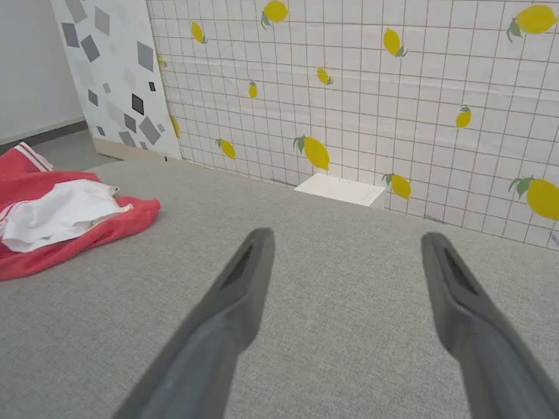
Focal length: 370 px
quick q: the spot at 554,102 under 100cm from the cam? yes
